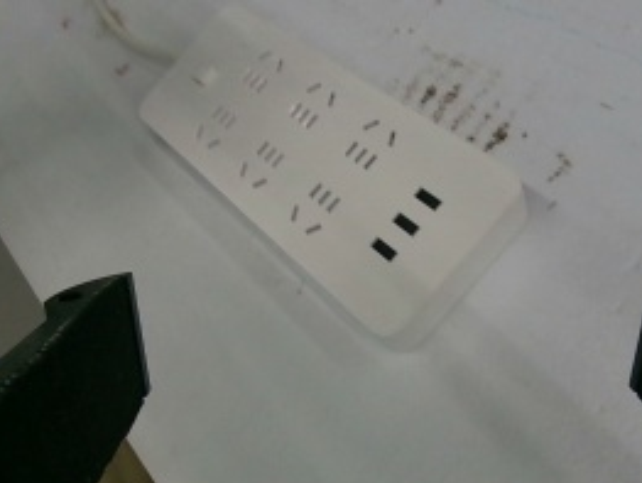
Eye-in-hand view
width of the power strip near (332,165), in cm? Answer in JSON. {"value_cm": 8.5}
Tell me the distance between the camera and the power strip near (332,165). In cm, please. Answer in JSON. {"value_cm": 24.6}
